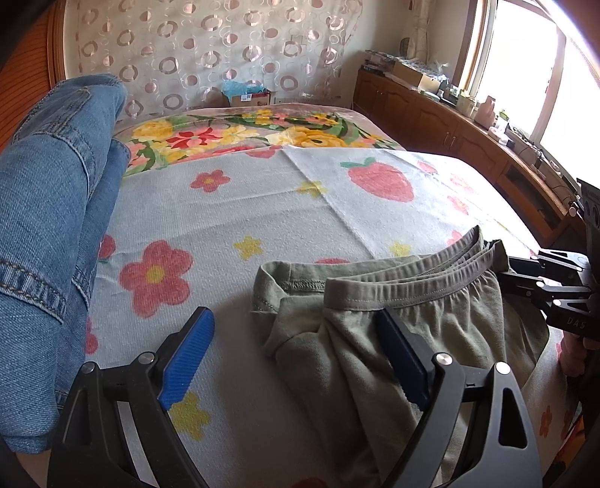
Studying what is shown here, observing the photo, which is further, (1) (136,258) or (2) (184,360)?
(1) (136,258)

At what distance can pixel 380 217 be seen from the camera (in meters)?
0.182

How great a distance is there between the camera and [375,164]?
0.788 feet

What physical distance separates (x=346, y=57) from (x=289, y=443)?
88.23 inches

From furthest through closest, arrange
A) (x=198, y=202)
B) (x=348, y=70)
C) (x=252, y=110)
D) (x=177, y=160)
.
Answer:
(x=348, y=70)
(x=252, y=110)
(x=177, y=160)
(x=198, y=202)

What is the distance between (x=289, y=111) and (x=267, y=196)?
1.089m

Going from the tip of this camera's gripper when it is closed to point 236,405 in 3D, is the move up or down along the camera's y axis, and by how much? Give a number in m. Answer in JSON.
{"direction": "down", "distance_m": 0.038}

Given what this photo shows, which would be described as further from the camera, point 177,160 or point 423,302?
point 177,160

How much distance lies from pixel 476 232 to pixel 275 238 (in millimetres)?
172

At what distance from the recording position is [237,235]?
154 mm

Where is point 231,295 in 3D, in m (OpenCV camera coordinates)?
(-0.036, 0.024, 0.126)

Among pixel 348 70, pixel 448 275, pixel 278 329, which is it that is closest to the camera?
pixel 278 329

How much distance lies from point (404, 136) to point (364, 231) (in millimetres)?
1678

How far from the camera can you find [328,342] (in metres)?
0.098

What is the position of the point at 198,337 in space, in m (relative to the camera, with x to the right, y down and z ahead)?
(-0.043, 0.038, 0.093)

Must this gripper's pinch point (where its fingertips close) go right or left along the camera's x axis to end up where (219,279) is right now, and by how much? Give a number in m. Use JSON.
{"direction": "left", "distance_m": 0.044}

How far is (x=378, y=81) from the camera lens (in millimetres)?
1415

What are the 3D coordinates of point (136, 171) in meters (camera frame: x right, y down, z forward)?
(-0.499, -0.256, 0.571)

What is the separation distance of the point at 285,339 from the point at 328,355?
2.1 cm

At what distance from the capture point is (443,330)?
11.5cm

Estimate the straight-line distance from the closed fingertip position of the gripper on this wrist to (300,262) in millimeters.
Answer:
33

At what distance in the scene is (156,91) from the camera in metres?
1.165

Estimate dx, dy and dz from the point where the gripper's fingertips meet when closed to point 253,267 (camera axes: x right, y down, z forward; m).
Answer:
(-0.025, -0.026, 0.009)

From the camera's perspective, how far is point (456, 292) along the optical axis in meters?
0.127

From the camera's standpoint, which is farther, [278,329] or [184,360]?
[278,329]

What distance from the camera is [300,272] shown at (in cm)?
13.1

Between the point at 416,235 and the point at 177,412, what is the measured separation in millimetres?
207
